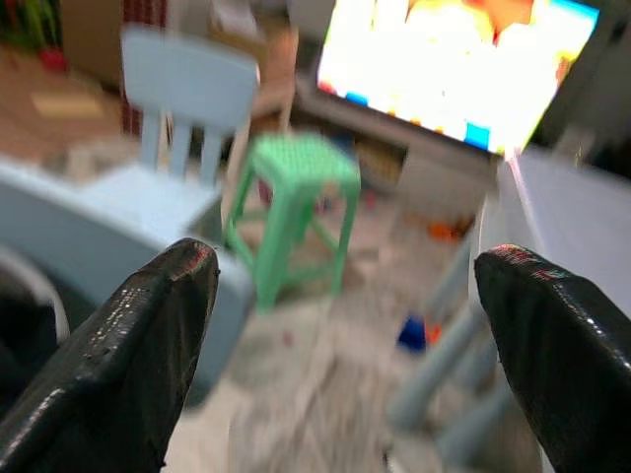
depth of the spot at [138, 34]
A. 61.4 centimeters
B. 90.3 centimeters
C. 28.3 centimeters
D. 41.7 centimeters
B
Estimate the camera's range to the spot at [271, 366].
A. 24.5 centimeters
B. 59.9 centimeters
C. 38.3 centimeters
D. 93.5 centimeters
D
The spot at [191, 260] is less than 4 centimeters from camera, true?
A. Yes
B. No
B
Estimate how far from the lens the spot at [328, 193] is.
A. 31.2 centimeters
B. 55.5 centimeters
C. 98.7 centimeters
C
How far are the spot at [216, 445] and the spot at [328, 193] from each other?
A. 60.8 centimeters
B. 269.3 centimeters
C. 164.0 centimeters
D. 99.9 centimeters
A
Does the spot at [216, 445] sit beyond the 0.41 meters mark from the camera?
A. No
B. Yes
B
